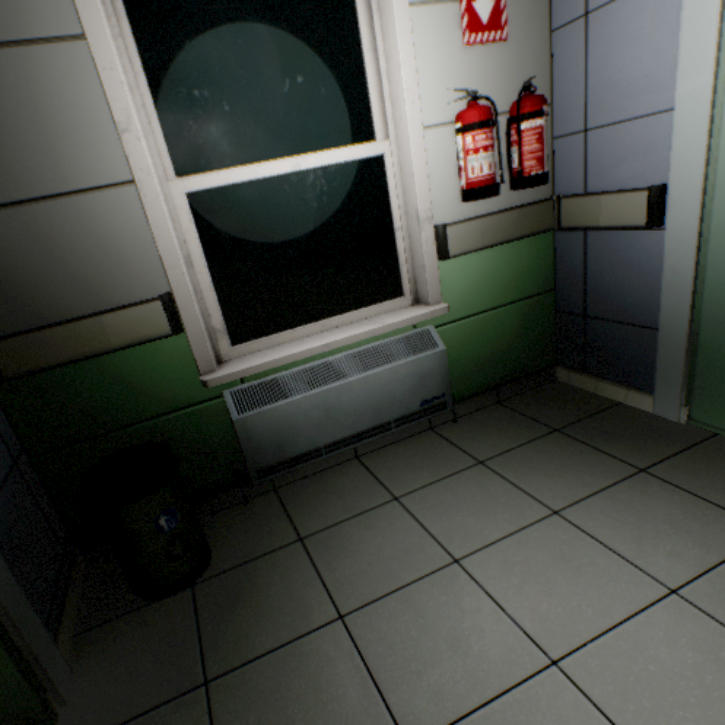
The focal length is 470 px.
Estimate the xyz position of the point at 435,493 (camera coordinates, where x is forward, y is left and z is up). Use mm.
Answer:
(2237, -348, -641)

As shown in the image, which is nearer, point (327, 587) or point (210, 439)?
point (327, 587)

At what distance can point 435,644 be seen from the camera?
1485 millimetres

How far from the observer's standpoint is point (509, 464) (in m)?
2.36

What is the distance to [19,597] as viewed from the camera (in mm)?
1423

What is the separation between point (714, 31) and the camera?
1.93 meters

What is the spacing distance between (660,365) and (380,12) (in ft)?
7.14

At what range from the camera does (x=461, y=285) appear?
271cm

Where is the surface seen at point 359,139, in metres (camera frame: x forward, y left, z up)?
(2.46, 0.02, 1.12)

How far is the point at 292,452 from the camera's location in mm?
2367

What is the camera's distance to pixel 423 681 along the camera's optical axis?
1.37 m

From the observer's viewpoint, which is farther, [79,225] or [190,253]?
[190,253]

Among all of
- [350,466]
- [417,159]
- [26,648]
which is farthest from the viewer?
[350,466]

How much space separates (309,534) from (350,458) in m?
0.63

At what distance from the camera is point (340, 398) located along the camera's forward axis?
94.8 inches

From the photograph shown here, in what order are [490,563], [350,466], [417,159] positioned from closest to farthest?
[490,563] → [417,159] → [350,466]

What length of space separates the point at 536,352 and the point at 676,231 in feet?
3.39

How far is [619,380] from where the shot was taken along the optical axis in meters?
2.76

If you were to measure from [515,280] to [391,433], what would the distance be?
117cm

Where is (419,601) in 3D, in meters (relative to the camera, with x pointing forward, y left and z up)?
(1.65, -0.20, -0.88)

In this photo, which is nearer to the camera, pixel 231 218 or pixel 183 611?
pixel 183 611

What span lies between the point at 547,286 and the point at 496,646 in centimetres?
217

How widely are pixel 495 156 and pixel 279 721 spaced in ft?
8.82
